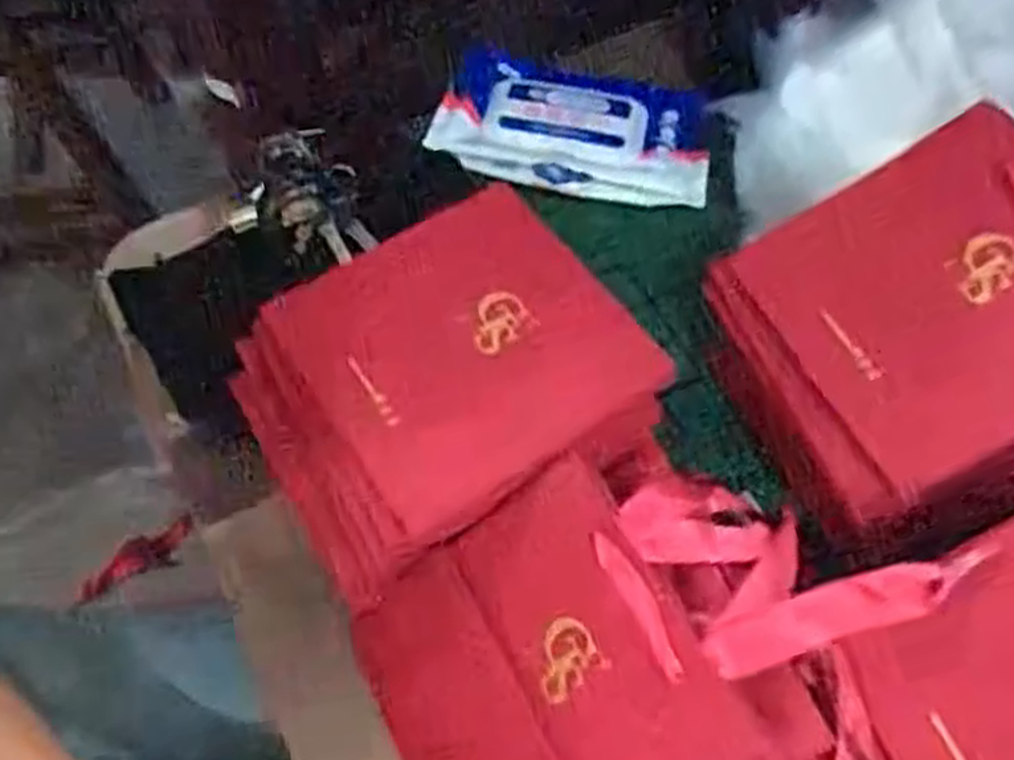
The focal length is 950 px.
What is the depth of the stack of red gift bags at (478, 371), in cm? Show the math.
Endpoints: (280, 485), (583, 264)
Real span ≈ 17.5 cm
Span in the image = √((583 - 280)² + (485 - 264)²) = 375 px
Depth = focal length · real span / span in the image = 950 · 17.5 / 375 = 44.3 cm
